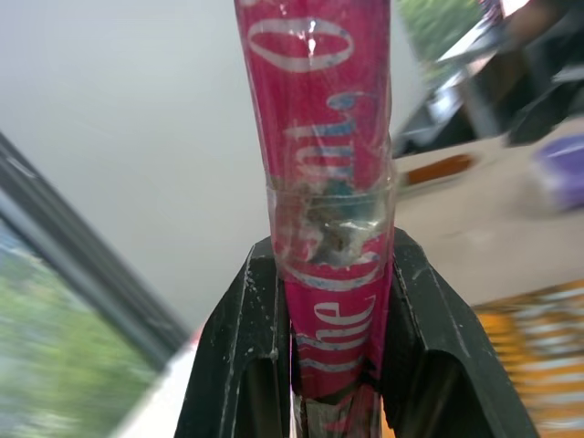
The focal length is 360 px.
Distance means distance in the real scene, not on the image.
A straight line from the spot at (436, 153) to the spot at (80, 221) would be 0.648m long.
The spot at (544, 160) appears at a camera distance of 0.447m.
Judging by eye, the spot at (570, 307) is 0.295m from the camera.
